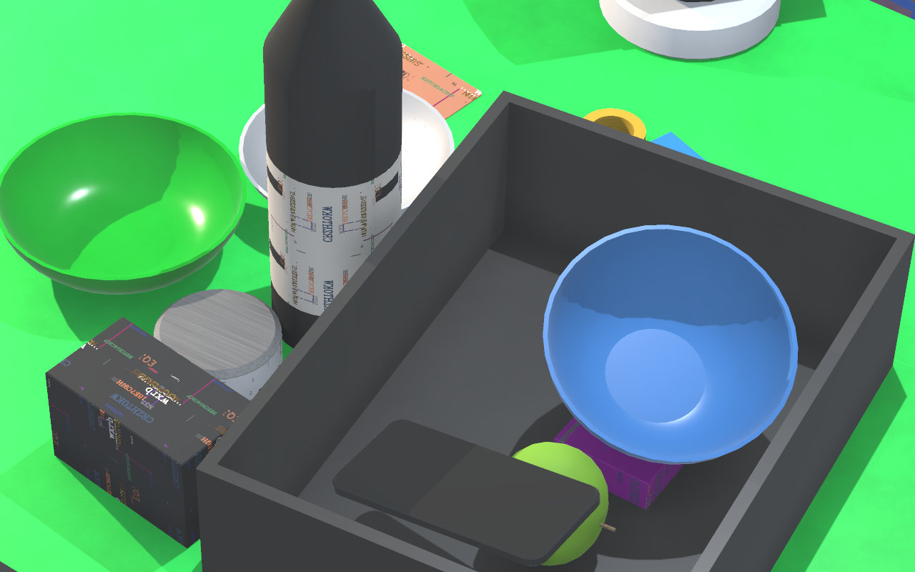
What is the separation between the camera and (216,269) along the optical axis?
2011mm

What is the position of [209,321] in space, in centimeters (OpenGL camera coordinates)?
(-16.5, -2.4, -192.4)

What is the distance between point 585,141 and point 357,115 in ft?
0.682

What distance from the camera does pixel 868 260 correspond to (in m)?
1.894

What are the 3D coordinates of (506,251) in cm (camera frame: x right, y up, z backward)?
(3.4, 2.4, -202.6)

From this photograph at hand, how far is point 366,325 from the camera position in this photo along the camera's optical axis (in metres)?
1.861

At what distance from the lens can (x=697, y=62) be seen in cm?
218.6

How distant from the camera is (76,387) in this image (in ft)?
5.962

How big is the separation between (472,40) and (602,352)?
15.81 inches

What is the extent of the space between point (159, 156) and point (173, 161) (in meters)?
0.011

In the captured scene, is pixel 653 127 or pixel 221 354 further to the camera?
pixel 653 127

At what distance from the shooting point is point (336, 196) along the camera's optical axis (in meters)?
1.848

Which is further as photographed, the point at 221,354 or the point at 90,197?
the point at 90,197

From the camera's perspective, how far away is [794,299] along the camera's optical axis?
194.9 cm

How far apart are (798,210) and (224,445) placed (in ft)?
1.397

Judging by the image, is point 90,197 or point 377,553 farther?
point 90,197

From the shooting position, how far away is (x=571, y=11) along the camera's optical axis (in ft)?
7.312
